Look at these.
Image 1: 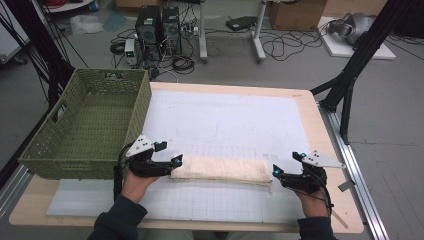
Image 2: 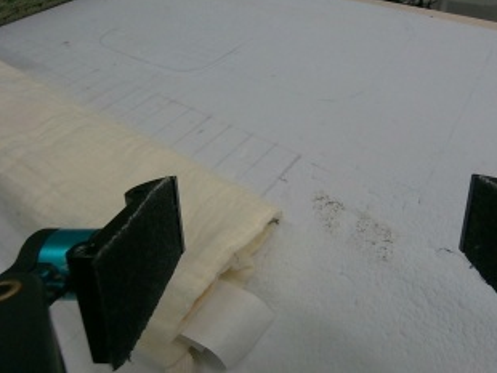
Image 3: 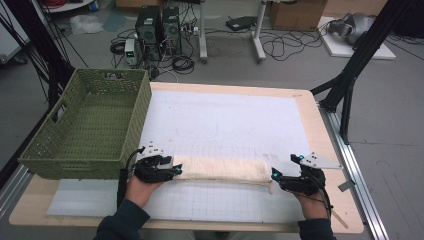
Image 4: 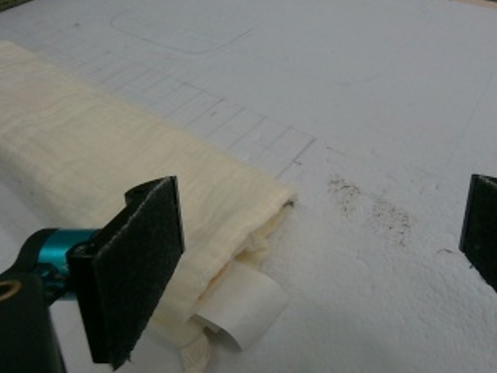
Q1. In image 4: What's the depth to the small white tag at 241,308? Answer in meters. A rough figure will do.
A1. 0.15 m.

